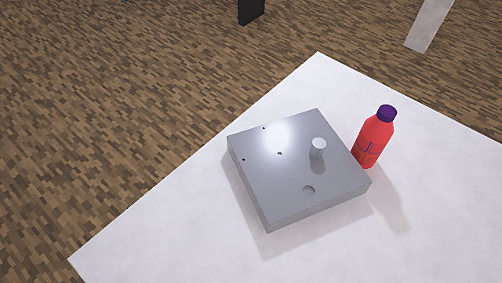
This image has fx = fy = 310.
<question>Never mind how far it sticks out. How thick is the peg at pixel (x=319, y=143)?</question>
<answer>about 25 millimetres</answer>
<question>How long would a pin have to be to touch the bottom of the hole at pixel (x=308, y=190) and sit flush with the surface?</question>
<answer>about 5 millimetres</answer>
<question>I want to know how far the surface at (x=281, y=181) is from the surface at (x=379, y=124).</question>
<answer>about 194 millimetres</answer>
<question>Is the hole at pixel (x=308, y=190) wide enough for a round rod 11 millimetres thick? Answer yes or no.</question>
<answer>yes</answer>
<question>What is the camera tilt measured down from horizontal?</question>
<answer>about 53 deg</answer>
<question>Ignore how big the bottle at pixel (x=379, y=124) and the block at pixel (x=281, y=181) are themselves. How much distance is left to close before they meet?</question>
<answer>about 15 millimetres</answer>
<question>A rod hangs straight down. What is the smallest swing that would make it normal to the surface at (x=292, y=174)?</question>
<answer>about 0 deg</answer>
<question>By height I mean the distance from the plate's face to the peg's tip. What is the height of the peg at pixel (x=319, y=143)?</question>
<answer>about 35 millimetres</answer>
